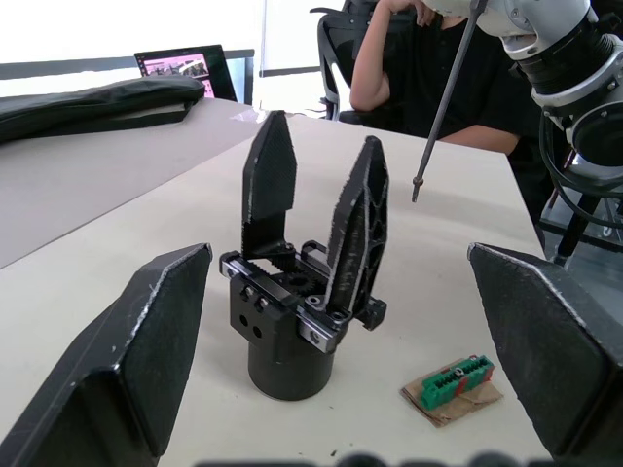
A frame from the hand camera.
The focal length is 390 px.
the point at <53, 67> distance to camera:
31.9 inches
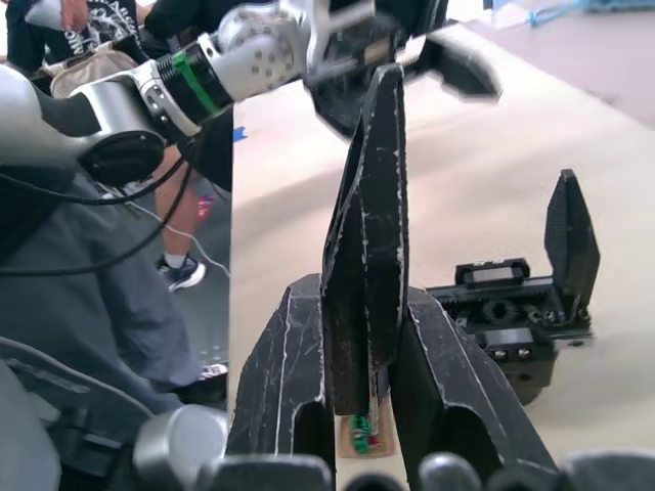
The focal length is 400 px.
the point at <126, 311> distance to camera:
33.4 inches
